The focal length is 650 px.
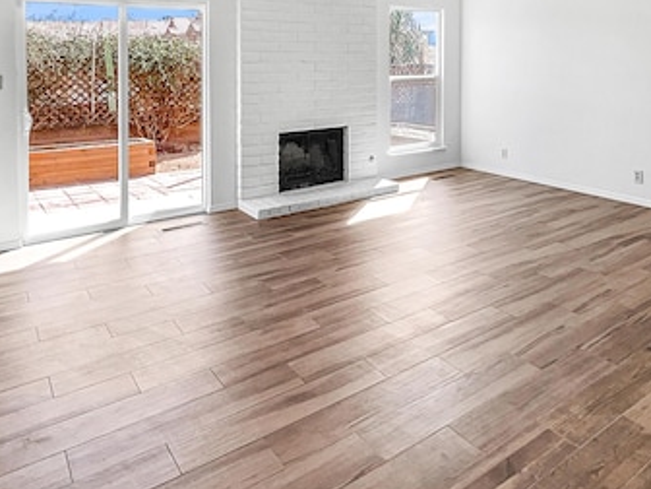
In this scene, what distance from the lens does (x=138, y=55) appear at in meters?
6.12

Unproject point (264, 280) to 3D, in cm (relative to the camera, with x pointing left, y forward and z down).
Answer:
(40, 459, 24)

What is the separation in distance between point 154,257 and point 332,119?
2.80m

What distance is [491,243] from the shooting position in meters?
5.20

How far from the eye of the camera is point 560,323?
358 cm

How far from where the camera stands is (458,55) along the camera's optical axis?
8.22 m

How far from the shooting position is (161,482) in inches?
95.9

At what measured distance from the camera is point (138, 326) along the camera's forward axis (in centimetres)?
389

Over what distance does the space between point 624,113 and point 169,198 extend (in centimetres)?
472

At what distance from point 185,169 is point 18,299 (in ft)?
8.76

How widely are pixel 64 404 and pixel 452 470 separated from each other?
1.74 meters

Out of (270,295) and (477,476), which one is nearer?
(477,476)

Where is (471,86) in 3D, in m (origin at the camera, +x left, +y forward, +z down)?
(-1.92, 8.19, -2.07)

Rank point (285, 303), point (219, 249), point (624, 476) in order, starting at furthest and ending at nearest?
point (219, 249) > point (285, 303) > point (624, 476)

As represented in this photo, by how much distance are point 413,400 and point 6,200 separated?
4.13 metres

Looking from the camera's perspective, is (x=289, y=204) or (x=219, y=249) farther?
(x=289, y=204)

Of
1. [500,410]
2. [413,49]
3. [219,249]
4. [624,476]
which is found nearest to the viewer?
[624,476]

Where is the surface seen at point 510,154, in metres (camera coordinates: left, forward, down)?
(-2.31, 7.76, -1.12)

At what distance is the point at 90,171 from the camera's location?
6.20 metres

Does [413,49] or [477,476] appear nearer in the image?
[477,476]

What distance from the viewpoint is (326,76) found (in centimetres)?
707

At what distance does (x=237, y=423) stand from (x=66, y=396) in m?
0.86

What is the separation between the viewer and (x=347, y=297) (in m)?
4.17
